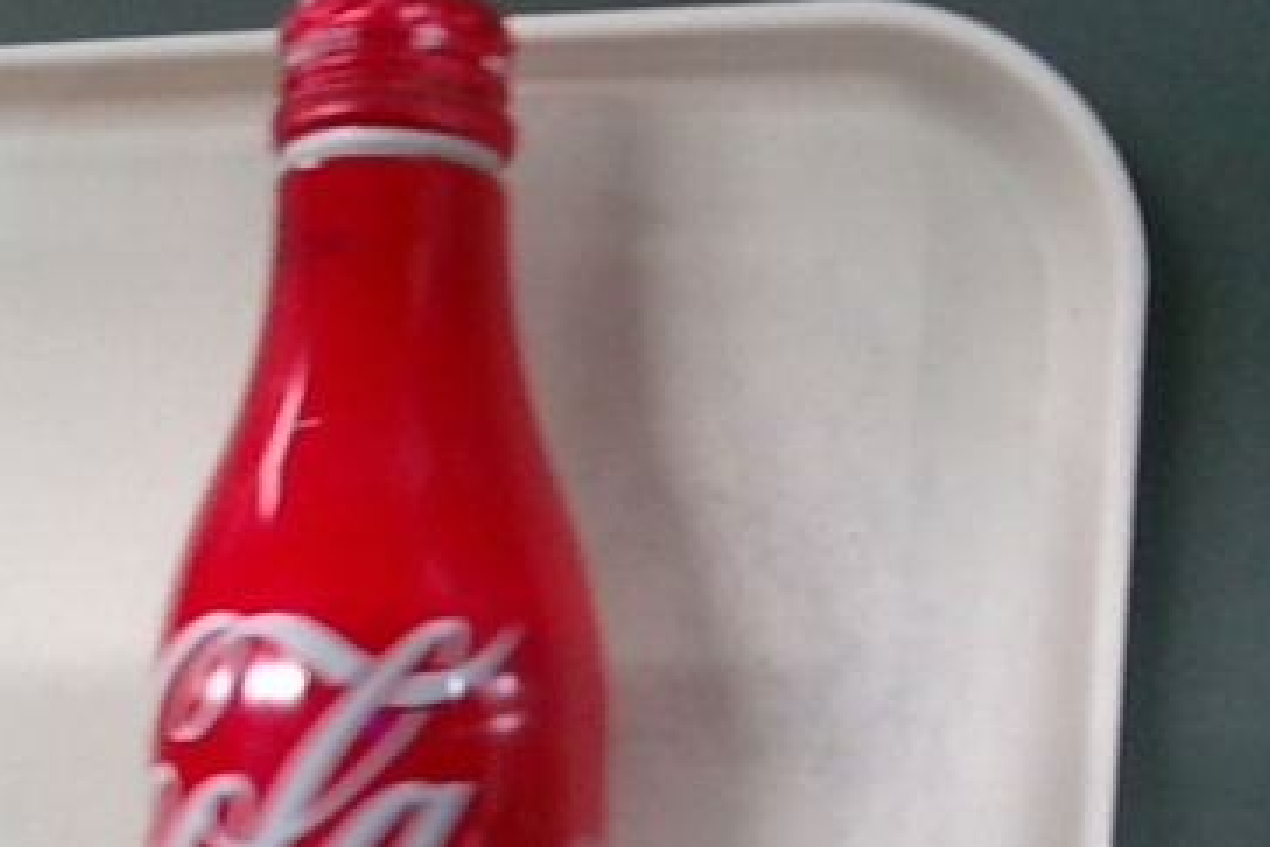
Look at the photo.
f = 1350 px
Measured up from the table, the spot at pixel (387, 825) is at 0.057 meters.
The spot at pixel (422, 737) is 0.056 meters above the table.
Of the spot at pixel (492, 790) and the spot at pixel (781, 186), the spot at pixel (781, 186) is lower.
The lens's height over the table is 0.179 meters.
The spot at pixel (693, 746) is 0.000 meters above the table.
